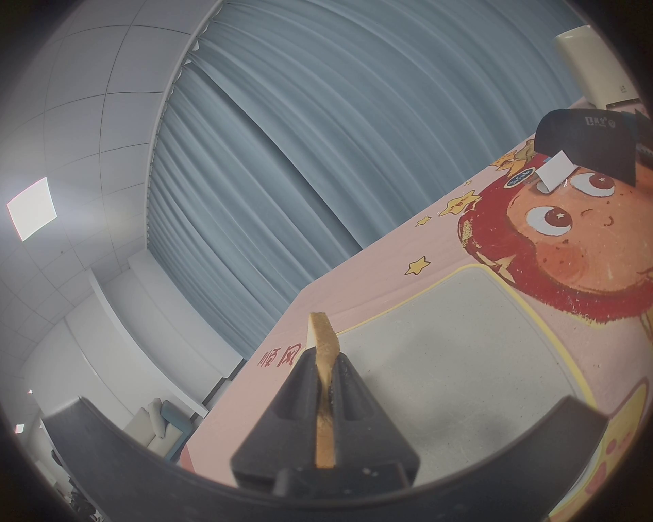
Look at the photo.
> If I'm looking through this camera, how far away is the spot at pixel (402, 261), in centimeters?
Roughly 26.0 cm.
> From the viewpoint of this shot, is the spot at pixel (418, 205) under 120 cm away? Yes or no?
Yes.
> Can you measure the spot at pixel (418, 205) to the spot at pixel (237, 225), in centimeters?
Roughly 123.8 cm.
